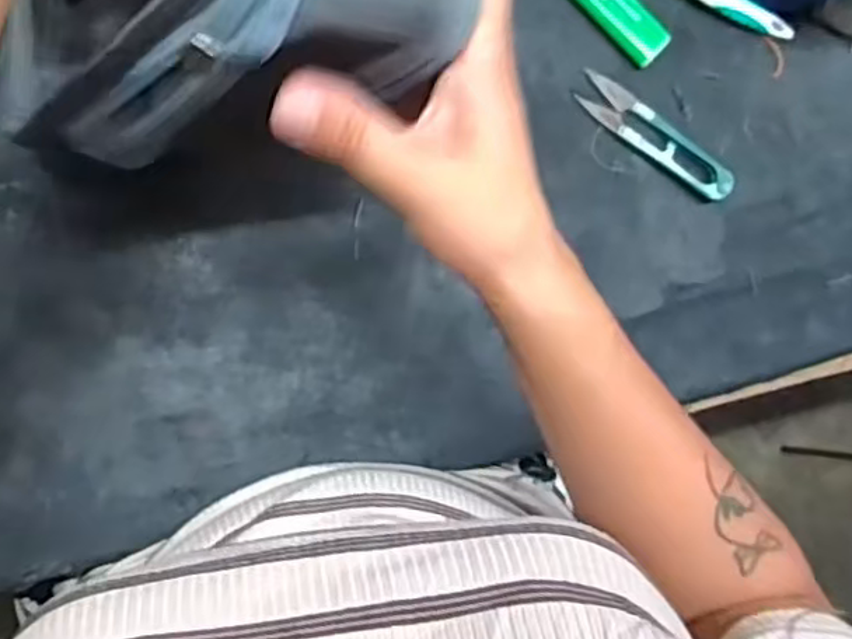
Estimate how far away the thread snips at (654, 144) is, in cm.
48.0
